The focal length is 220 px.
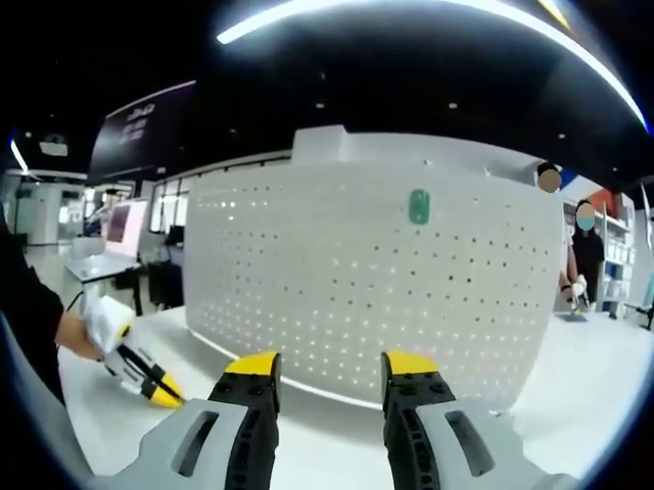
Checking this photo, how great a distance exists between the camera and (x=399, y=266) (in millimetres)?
266

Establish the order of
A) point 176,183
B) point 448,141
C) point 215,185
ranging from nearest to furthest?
point 215,185, point 448,141, point 176,183

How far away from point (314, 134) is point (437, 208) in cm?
301.5

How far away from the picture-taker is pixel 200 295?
0.399 metres

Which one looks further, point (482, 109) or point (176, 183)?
point (176, 183)

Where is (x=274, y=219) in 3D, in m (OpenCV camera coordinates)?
(-0.087, -0.050, 0.325)

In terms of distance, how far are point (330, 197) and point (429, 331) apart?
0.746 feet

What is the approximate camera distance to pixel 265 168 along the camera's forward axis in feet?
1.085

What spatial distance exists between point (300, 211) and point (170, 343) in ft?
1.345

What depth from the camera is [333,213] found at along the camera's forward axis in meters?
0.293

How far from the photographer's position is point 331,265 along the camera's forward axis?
297 mm

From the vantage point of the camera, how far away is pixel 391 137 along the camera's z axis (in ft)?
8.298

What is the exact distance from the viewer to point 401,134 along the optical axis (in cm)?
248.1

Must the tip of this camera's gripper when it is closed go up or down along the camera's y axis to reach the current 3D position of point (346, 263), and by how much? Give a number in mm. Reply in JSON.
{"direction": "up", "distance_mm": 40}

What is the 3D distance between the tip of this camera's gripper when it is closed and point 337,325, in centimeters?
17.6

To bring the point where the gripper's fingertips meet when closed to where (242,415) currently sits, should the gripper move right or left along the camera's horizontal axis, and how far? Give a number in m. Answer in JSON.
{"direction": "left", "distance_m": 0.038}

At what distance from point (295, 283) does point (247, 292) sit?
0.326ft

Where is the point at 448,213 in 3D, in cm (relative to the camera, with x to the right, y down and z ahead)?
(14.8, -4.9, 24.2)

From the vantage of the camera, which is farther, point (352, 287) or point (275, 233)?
point (275, 233)

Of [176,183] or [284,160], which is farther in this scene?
[176,183]

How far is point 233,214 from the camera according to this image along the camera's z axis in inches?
14.01

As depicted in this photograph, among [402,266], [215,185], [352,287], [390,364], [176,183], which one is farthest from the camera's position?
[176,183]

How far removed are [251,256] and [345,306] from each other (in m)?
0.174

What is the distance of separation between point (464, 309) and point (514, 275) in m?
0.088

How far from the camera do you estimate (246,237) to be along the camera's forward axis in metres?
0.345

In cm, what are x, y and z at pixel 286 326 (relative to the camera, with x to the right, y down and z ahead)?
(-7.0, 11.7, 32.5)

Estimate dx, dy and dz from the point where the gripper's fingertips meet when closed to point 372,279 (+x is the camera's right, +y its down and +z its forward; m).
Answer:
(0.043, -0.020, 0.151)
